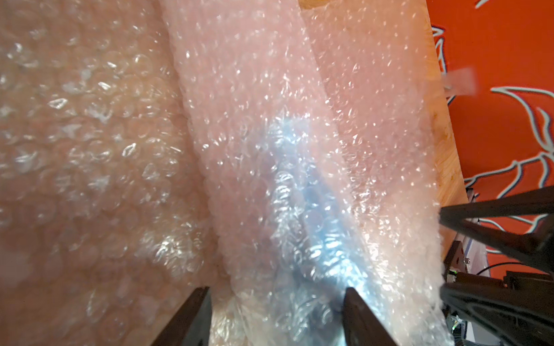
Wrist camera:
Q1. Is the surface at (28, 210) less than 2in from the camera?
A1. No

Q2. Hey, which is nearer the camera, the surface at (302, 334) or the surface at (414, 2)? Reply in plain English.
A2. Measured from the camera, the closer of the surface at (302, 334) and the surface at (414, 2) is the surface at (302, 334).

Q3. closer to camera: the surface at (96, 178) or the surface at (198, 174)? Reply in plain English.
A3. Measured from the camera, the closer of the surface at (96, 178) and the surface at (198, 174) is the surface at (96, 178).

